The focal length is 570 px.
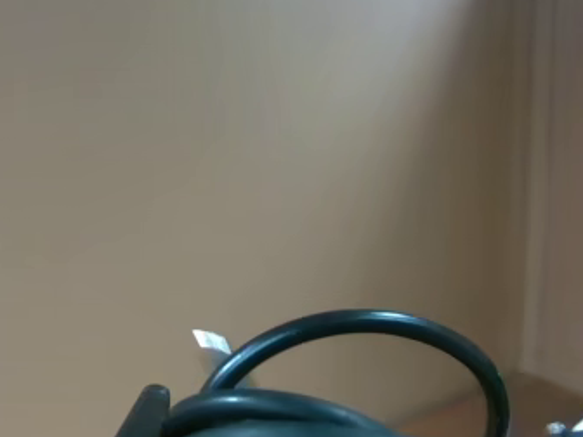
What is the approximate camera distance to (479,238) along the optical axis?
93.8 cm

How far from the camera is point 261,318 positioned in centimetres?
73.1

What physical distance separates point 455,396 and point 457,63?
515mm

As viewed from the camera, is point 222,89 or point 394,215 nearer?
point 222,89

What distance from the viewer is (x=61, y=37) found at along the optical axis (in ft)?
1.784

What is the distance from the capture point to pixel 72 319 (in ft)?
1.937

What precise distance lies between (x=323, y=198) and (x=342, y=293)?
0.456 ft

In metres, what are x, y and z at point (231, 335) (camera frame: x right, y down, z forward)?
(-0.077, 0.148, 0.710)

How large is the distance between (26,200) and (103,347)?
0.190 metres

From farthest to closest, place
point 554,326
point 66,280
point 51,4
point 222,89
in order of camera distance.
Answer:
point 554,326, point 222,89, point 66,280, point 51,4

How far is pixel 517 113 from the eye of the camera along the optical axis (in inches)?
37.47

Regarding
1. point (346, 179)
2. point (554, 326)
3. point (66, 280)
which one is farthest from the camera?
point (554, 326)

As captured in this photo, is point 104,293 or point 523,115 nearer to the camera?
point 104,293

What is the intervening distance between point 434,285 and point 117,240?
1.649 ft

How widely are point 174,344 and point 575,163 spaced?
0.668 metres

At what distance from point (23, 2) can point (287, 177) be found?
36.8 cm

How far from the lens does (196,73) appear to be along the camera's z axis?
63.7 cm

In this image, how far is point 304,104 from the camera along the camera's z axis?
2.385ft

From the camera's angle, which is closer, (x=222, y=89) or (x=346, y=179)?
(x=222, y=89)

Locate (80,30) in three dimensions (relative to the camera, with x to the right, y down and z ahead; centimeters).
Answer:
(-21.8, -19.6, 55.4)

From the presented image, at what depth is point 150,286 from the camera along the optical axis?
63.8 centimetres

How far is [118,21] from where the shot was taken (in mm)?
576

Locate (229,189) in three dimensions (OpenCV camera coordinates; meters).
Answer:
(-0.076, -0.035, 0.681)
